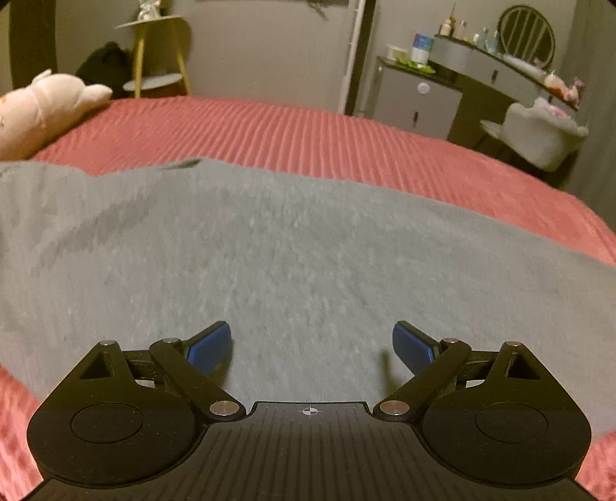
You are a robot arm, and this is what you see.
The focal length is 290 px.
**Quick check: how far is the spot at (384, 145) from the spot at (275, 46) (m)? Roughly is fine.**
1.63 metres

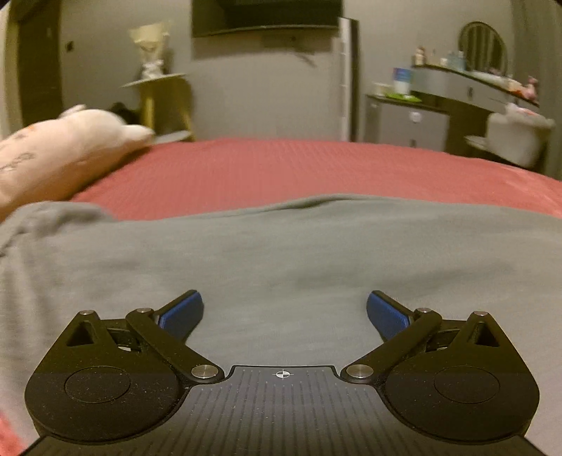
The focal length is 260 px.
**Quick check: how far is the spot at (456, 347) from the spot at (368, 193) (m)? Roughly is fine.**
0.26 metres

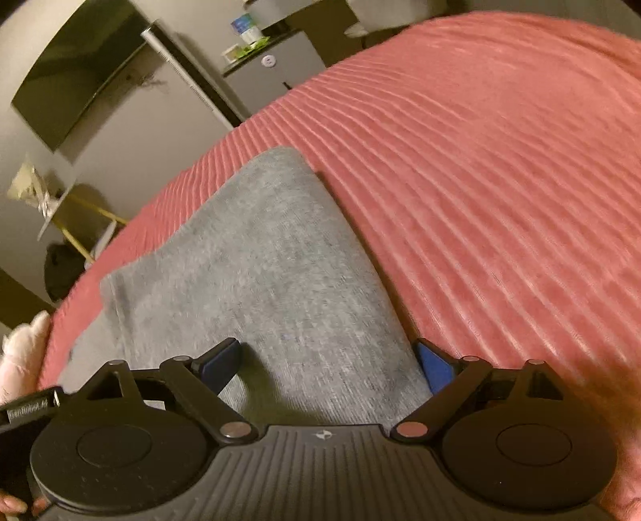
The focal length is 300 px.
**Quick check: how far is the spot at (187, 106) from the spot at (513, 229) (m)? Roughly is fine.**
2.03 metres

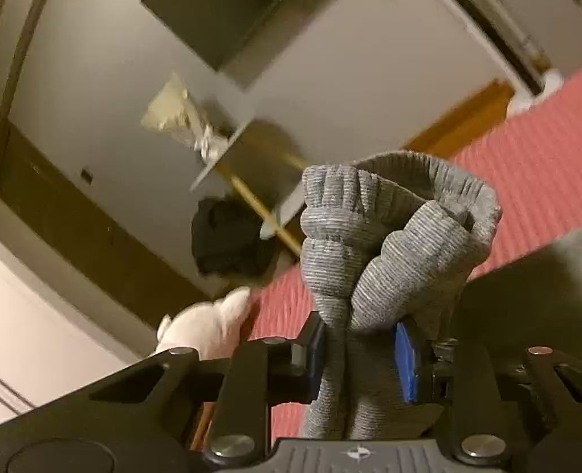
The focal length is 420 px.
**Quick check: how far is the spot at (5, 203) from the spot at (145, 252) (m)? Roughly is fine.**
1.37 metres

